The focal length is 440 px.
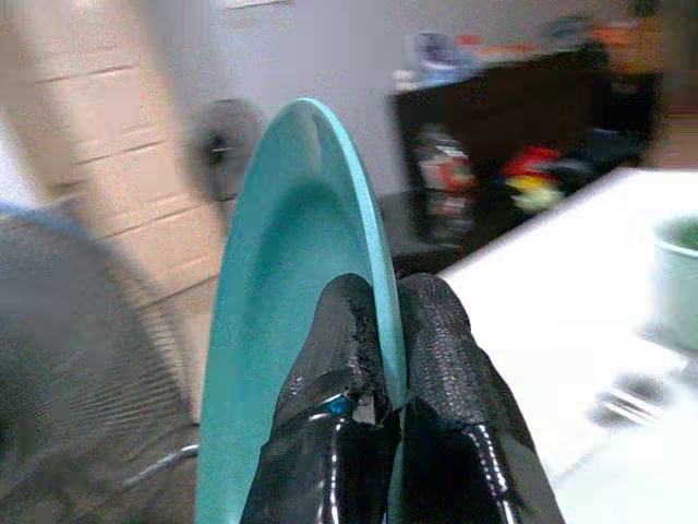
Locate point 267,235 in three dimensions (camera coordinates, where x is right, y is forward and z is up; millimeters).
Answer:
(-37, 198, 11)

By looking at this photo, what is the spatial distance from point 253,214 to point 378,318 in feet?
0.448

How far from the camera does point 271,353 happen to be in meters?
0.208

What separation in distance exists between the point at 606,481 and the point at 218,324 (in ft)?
0.767

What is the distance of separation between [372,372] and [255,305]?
158mm

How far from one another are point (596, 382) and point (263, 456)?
325mm

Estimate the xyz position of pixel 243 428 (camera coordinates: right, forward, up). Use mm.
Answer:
(-51, 211, -81)

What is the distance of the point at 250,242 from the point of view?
0.206m

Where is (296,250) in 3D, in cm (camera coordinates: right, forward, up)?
(-2.3, 18.6, 0.4)

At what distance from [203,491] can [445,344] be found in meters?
0.184

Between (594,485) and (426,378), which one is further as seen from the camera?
(594,485)

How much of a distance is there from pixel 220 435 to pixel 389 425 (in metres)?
0.175

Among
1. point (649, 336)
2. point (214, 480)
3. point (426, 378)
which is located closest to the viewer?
point (426, 378)

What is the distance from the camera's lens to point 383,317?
7.2 centimetres

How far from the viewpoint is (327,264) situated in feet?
0.544

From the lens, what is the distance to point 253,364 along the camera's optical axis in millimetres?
215

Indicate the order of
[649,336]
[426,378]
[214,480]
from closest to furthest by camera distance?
[426,378] → [214,480] → [649,336]

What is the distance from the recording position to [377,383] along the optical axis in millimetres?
63

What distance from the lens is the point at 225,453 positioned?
0.209 meters

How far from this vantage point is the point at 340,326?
0.234ft

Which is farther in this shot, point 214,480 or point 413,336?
point 214,480

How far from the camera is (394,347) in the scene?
0.226 ft

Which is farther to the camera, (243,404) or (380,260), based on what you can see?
(243,404)
